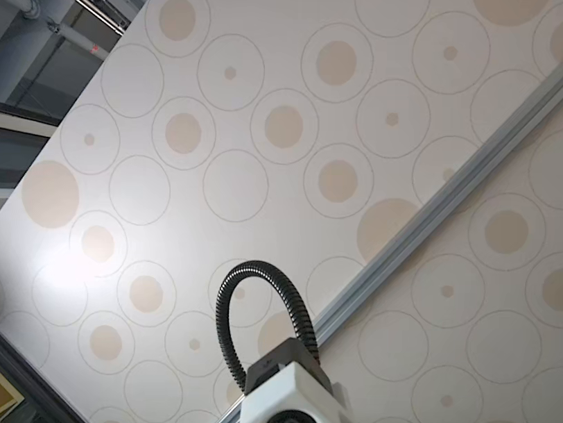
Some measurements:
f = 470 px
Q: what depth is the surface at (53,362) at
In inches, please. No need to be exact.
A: 30
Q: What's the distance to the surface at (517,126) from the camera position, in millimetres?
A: 670
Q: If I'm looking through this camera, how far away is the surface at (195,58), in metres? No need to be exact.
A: 0.73
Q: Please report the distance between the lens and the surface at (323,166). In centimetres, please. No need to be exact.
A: 71
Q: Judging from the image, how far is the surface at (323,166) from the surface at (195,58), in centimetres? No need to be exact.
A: 25
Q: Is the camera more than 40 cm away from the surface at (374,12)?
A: Yes.
